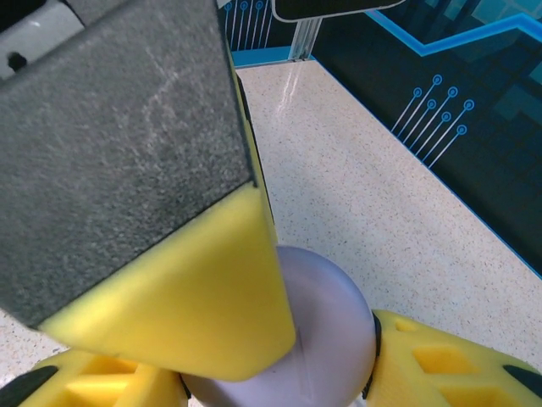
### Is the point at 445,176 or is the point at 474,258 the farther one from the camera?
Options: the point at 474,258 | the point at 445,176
the point at 445,176

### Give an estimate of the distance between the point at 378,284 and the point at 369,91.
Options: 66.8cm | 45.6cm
45.6cm

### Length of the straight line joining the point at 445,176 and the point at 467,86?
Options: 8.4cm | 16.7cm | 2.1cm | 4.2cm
16.7cm

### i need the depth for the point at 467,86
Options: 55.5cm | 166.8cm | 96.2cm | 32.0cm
55.5cm

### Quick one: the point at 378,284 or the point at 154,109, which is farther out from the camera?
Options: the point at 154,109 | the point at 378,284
the point at 378,284

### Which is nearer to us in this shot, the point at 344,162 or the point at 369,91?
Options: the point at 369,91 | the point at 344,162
the point at 344,162

